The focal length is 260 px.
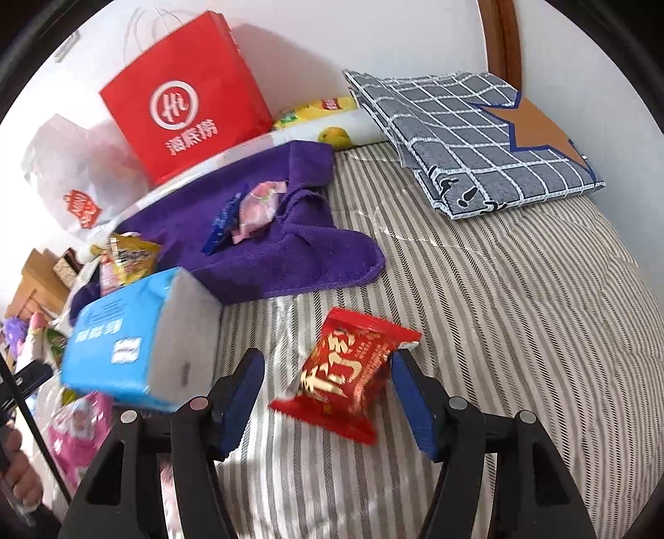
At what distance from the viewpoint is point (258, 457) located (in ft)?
0.376

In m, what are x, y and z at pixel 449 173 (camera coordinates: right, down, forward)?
(0.096, -0.091, 0.170)

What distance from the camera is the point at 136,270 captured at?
0.660 feet

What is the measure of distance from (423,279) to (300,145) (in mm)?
217

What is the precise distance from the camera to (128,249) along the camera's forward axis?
199 mm

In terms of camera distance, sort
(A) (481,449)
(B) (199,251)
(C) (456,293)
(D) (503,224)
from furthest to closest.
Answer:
(B) (199,251), (D) (503,224), (C) (456,293), (A) (481,449)

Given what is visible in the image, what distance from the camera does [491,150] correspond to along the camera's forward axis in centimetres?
18.8

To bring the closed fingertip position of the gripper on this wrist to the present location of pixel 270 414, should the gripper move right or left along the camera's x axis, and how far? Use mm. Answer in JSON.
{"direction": "left", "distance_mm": 33}

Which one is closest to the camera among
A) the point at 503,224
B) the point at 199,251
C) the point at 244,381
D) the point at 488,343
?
the point at 244,381

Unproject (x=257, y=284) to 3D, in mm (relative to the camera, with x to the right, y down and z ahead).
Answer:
(-47, -2, 170)

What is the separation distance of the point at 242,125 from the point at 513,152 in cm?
34.8

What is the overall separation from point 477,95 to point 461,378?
1.254 ft

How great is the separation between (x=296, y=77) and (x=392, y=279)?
1.340 ft

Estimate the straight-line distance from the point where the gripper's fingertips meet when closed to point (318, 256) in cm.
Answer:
6.7

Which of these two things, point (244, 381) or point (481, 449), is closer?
point (481, 449)

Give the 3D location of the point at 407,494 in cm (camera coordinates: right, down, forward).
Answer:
(3.8, 9.8, 8.7)

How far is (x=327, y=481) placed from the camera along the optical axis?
100 mm

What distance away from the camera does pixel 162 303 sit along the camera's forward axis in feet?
0.409

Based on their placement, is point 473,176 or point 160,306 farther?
point 473,176

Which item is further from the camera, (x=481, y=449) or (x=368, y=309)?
(x=368, y=309)

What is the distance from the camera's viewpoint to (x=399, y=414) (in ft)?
0.373

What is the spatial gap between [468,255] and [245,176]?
27.5 cm

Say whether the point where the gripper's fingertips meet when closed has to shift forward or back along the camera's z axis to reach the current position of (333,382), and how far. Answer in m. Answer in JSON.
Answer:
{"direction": "back", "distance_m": 0.024}

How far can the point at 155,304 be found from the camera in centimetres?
12.5

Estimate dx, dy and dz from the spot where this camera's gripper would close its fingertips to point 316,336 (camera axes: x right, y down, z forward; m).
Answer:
(-0.008, -0.007, 0.024)

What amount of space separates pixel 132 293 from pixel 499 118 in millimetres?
425

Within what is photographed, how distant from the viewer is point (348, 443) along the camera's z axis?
11.1 cm
